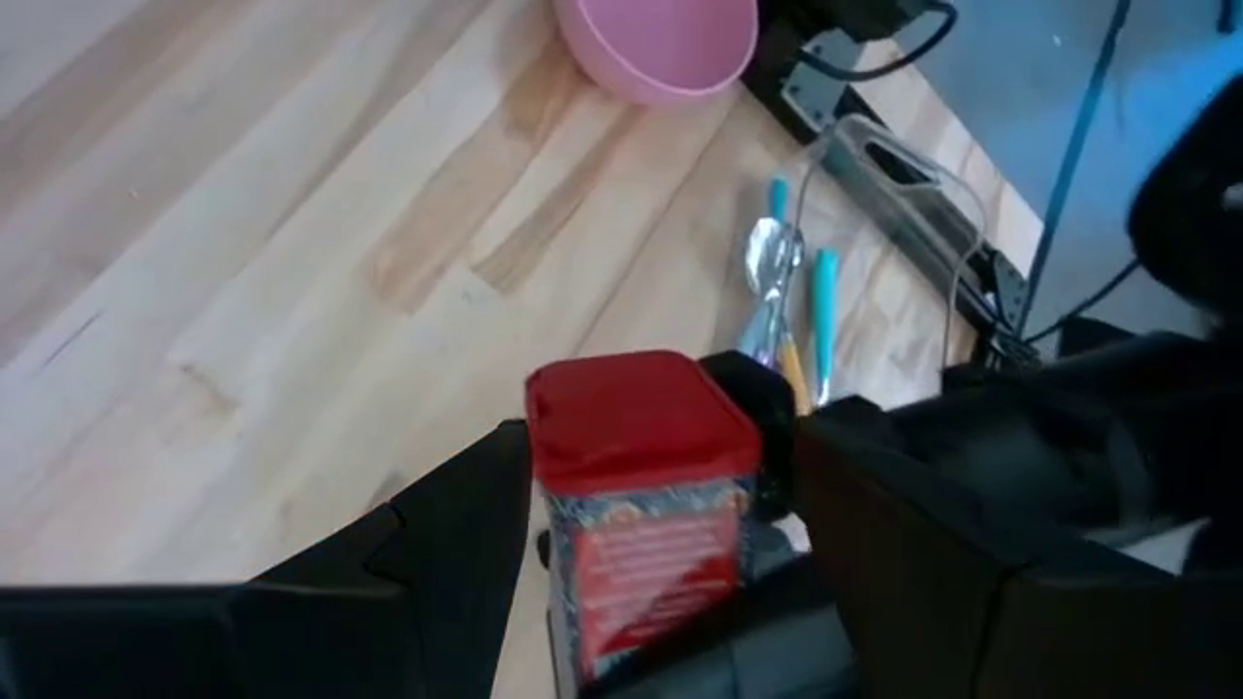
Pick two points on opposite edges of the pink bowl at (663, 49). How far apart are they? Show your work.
Actual span ≈ 12.6 cm
Edge pixels: (571, 52), (752, 52)
Span in the image = 752 - 571 = 181 px
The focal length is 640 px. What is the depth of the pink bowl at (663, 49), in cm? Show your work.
Distance = focal length × actual span / span in the image = 640 × 12.6 / 181 = 44.6 cm
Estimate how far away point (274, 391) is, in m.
0.345
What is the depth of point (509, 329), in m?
0.412
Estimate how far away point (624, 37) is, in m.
0.463
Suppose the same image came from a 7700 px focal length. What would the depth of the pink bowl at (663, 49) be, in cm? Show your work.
Distance = focal length × actual span / span in the image = 7700 × 12.6 / 181 = 536.0 cm
